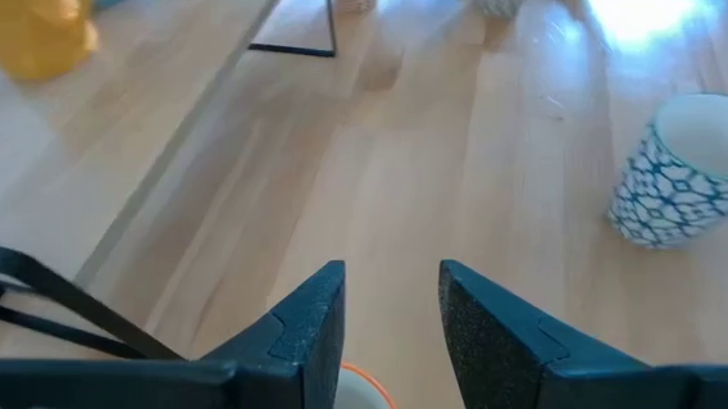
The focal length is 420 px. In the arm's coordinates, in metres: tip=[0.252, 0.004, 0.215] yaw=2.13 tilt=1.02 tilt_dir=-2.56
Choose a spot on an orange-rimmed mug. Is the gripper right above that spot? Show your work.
Orange-rimmed mug: pixel (364, 404)
Where the gripper would land: (386, 396)
Offset right in the picture ≈ -0.011 m
Offset up in the picture ≈ -0.001 m
Picture right, in the arm's axes = (cos(yaw), sin(yaw)) = (cos(2.13), sin(2.13)) = (-0.531, 0.848)
Picture up, in the arm's axes = (-sin(yaw), cos(yaw)) = (-0.848, -0.531)
Move = offset right * picture right + offset up * picture up = -0.011 * (-0.531, 0.848) + (-0.001) * (-0.848, -0.531) = (0.007, -0.009) m
Goal = tip + move = (0.252, 0.004) + (0.007, -0.009) = (0.259, -0.005) m
Length of the move = sqrt(0.007^2 + (-0.009)^2) = 0.011 m
Lined up (within 0.02 m)? 0.011 < 0.02, so yes
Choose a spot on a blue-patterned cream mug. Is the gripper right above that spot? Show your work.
Blue-patterned cream mug: pixel (688, 183)
Where the gripper would land: (386, 396)
Offset right in the picture ≈ 0.209 m
Offset up in the picture ≈ 0.126 m
Picture right, in the arm's axes = (cos(yaw), sin(yaw)) = (cos(2.13), sin(2.13)) = (-0.531, 0.848)
Picture up, in the arm's axes = (-sin(yaw), cos(yaw)) = (-0.848, -0.531)
Move = offset right * picture right + offset up * picture up = 0.209 * (-0.531, 0.848) + 0.126 * (-0.848, -0.531) = (-0.218, 0.110) m
Goal = tip + move = (0.252, 0.004) + (-0.218, 0.110) = (0.034, 0.114) m
Length of the move = sqrt((-0.218)^2 + 0.110^2) = 0.244 m
Lined up (within 0.02 m)? 0.244 >= 0.02, so no
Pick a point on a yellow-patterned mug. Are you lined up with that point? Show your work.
Yellow-patterned mug: pixel (13, 7)
Where the gripper would land: (386, 396)
Offset right in the picture ≈ -0.228 m
Offset up in the picture ≈ 0.210 m
Picture right, in the arm's axes = (cos(yaw), sin(yaw)) = (cos(2.13), sin(2.13)) = (-0.531, 0.848)
Picture up, in the arm's axes = (-sin(yaw), cos(yaw)) = (-0.848, -0.531)
Move = offset right * picture right + offset up * picture up = -0.228 * (-0.531, 0.848) + 0.210 * (-0.848, -0.531) = (-0.057, -0.305) m
Goal = tip + move = (0.252, 0.004) + (-0.057, -0.305) = (0.195, -0.301) m
Length of the move = sqrt((-0.057)^2 + (-0.305)^2) = 0.310 m
Lined up (within 0.02 m)? 0.310 >= 0.02, so no
